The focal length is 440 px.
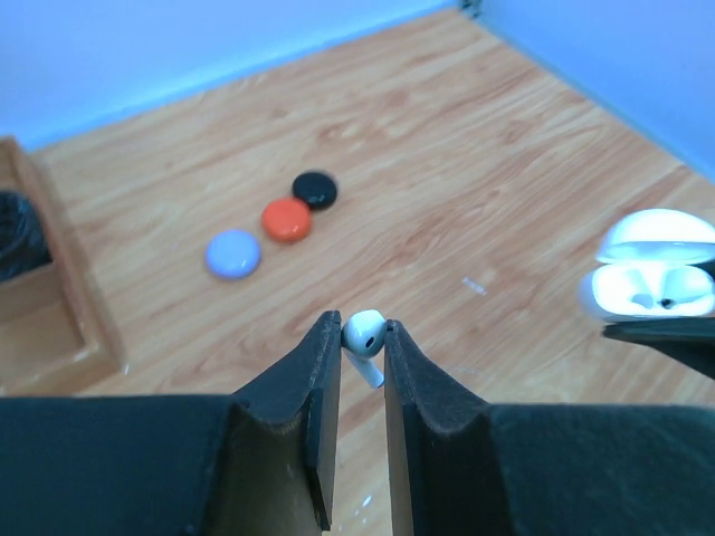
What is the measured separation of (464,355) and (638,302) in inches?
9.29

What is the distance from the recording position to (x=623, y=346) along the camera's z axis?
414mm

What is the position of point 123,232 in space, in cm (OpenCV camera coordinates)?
(-23.7, -3.9, 42.7)

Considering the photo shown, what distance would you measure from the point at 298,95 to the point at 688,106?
21.90 inches

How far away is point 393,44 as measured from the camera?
2.157 ft

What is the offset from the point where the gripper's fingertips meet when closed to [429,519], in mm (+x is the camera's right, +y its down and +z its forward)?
(10, 15, -90)

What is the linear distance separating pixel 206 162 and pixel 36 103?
0.194 m

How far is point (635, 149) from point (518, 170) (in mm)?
185

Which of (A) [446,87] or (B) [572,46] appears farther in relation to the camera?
(B) [572,46]

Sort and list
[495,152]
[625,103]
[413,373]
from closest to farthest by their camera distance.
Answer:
1. [413,373]
2. [495,152]
3. [625,103]

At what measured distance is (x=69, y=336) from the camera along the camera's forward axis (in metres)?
0.363

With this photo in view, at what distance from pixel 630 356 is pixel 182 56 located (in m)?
0.607

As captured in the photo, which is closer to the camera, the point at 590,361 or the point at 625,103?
the point at 590,361

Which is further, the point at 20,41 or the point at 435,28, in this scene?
the point at 435,28

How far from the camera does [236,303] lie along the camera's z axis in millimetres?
399

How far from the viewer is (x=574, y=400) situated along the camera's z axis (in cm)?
38.1

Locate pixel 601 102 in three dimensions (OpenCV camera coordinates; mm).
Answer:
(370, -265, 674)

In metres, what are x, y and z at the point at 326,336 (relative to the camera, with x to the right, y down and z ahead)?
(-0.010, 0.018, 0.119)

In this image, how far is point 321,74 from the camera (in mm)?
597

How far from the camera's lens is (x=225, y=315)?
391 mm

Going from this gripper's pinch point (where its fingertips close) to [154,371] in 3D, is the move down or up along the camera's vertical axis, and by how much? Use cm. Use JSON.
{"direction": "down", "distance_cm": 6.4}

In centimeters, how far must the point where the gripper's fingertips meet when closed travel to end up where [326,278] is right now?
27.5

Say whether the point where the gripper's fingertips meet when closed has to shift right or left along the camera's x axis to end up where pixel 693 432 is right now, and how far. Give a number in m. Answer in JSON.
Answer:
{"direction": "right", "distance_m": 0.026}

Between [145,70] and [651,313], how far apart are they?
581 mm

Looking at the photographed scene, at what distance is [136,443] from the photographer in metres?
0.032

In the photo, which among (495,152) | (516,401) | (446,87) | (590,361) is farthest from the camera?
(446,87)

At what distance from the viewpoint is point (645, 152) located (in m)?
0.577
